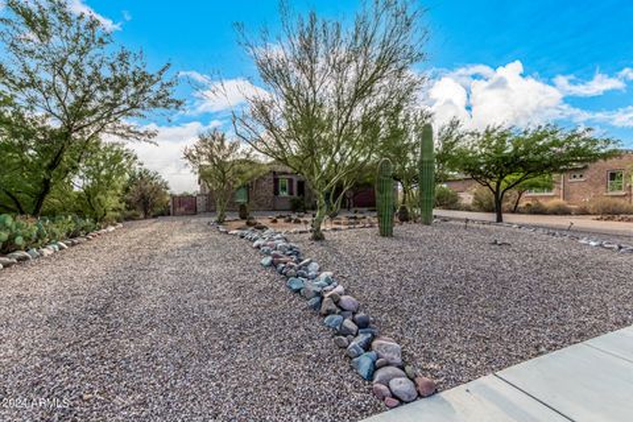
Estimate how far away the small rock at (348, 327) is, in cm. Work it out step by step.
Edge pixels: (339, 330), (358, 330)
Actual size ≈ 16.6 cm
Size in the image = 358 - 339 = 19 px
Focal length ≈ 280 px
Depth = focal length * actual size / size in the image = 280 * 16.6 / 19 = 244.6 cm
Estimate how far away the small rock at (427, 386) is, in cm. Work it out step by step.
Edge pixels: (415, 386), (436, 386)
Actual size ≈ 13.6 cm
Size in the image = 436 - 415 = 21 px
Depth = focal length * actual size / size in the image = 280 * 13.6 / 21 = 181.3 cm
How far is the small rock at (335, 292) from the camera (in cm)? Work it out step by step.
Edge pixels: (325, 297), (343, 285)
Actual size ≈ 23.2 cm
Size in the image = sqrt((343 - 325)^2 + (297 - 285)^2) = 22 px
Depth = focal length * actual size / size in the image = 280 * 23.2 / 22 = 295.3 cm
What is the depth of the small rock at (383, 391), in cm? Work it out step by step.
Edge pixels: (372, 391), (390, 391)
Actual size ≈ 11.3 cm
Size in the image = 390 - 372 = 18 px
Depth = focal length * actual size / size in the image = 280 * 11.3 / 18 = 175.8 cm
